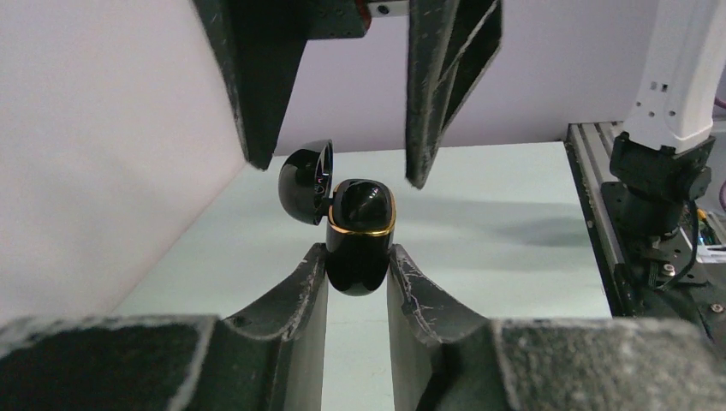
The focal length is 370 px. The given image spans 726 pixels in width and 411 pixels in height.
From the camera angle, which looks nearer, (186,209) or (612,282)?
(612,282)

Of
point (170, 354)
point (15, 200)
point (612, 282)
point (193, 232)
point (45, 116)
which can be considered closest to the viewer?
point (170, 354)

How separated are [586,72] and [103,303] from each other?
3.030ft

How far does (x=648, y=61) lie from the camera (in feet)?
1.190

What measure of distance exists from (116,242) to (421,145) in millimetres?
644

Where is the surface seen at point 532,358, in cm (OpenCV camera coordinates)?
(1.6, 1.5, 3.6)

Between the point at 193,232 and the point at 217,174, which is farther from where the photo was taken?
the point at 217,174

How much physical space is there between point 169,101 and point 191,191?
0.592ft

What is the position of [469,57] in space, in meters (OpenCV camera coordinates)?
(0.045, -0.065, 0.160)

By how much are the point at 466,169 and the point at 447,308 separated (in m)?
0.641

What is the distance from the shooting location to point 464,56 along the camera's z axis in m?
0.160

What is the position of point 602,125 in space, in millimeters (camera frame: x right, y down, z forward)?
(463, -158, 715)

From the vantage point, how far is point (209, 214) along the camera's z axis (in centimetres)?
76.1

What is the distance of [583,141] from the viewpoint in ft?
2.268

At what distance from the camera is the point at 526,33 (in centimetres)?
65.8

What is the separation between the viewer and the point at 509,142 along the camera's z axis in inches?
31.31

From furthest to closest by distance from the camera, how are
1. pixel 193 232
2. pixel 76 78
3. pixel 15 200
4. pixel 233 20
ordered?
pixel 193 232 > pixel 76 78 > pixel 15 200 > pixel 233 20

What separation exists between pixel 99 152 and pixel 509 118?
753mm

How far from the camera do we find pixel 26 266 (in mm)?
492

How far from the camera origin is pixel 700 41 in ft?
1.048

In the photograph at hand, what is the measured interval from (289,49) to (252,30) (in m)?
0.030

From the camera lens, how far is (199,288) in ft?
1.925

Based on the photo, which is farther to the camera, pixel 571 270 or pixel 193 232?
pixel 193 232
